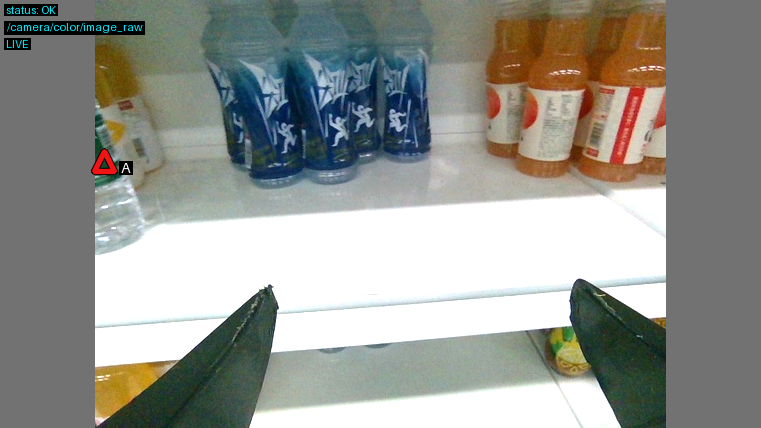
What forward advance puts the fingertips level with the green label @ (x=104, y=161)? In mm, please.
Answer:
208 mm
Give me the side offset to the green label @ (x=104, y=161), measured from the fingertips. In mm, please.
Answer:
245 mm to the left
